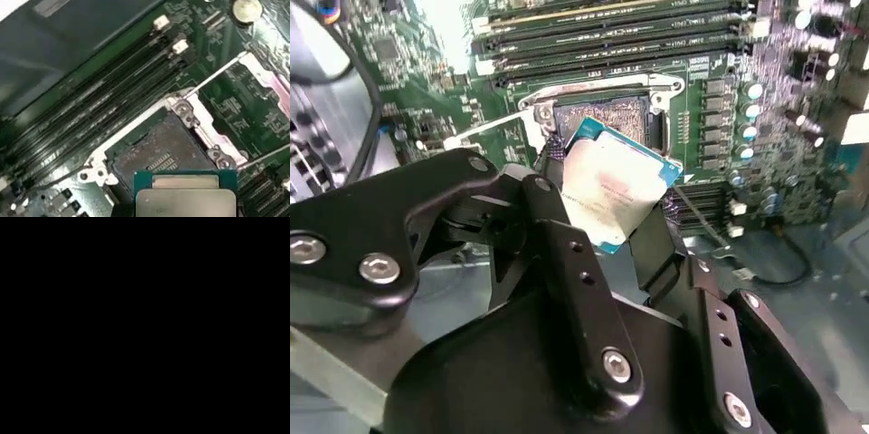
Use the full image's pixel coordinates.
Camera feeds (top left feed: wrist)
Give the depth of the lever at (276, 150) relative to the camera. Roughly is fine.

25 cm

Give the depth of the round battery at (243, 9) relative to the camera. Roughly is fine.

24 cm

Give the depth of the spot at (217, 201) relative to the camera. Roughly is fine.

15 cm

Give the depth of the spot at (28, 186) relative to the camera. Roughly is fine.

26 cm

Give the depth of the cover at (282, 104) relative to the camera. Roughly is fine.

25 cm

